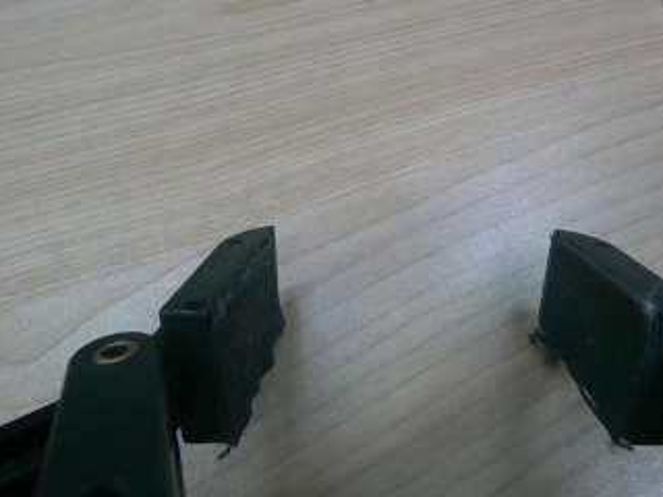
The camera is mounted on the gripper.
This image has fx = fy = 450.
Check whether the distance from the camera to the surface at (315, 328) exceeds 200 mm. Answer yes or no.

No

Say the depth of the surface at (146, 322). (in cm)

11.1 cm

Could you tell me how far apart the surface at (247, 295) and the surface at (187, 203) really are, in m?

0.060 m

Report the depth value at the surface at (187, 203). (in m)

0.126 m

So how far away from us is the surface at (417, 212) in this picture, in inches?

4.7 in

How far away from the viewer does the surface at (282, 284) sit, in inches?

4.4 in

